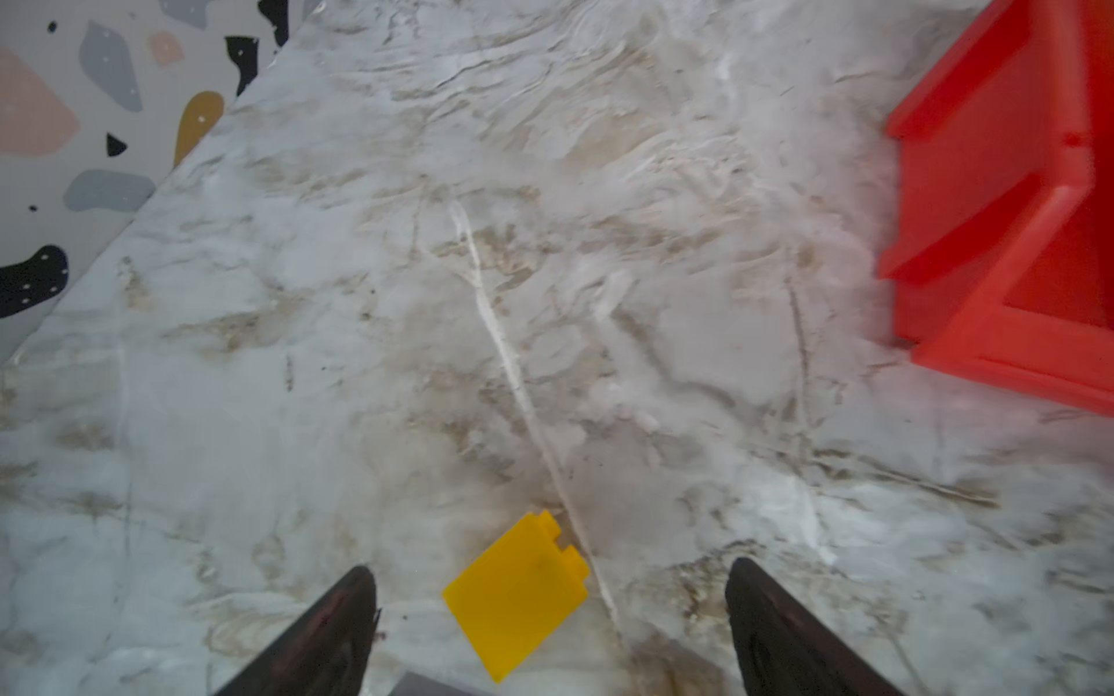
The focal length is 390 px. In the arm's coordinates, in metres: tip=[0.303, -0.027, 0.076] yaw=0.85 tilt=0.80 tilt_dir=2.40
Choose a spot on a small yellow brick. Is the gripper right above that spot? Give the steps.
Small yellow brick: at (514, 593)
Going straight down, the gripper lands at: (544, 571)
Gap right in the picture ~ -0.010 m
Gap up in the picture ~ -0.006 m
Picture right, in the arm's axes = (cos(yaw), sin(yaw)) = (cos(0.85), sin(0.85)) = (0.660, 0.751)
Picture up, in the arm's axes = (-sin(yaw), cos(yaw)) = (-0.751, 0.660)
Move = gap right * picture right + gap up * picture up = -0.010 * (0.660, 0.751) + (-0.006) * (-0.751, 0.660) = (-0.002, -0.011) m
Goal = tip + move = (0.303, -0.027) + (-0.002, -0.011) = (0.301, -0.038) m
Length of the move = sqrt((-0.002)**2 + (-0.011)**2) = 0.011 m
Lined up (within 0.02 m)? 0.011 < 0.02, so yes
